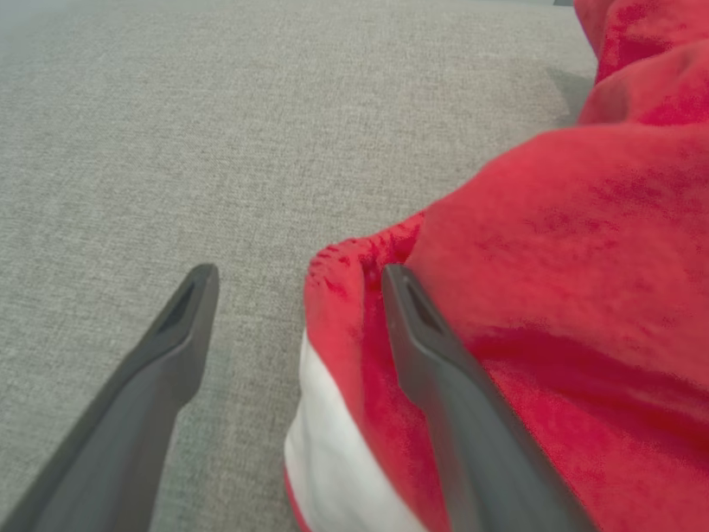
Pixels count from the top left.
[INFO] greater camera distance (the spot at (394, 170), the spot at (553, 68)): spot at (553, 68)
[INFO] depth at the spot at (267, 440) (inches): 4
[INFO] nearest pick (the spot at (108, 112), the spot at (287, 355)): spot at (287, 355)
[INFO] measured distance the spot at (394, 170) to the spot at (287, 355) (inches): 3
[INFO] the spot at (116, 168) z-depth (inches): 7
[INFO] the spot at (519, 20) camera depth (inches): 10
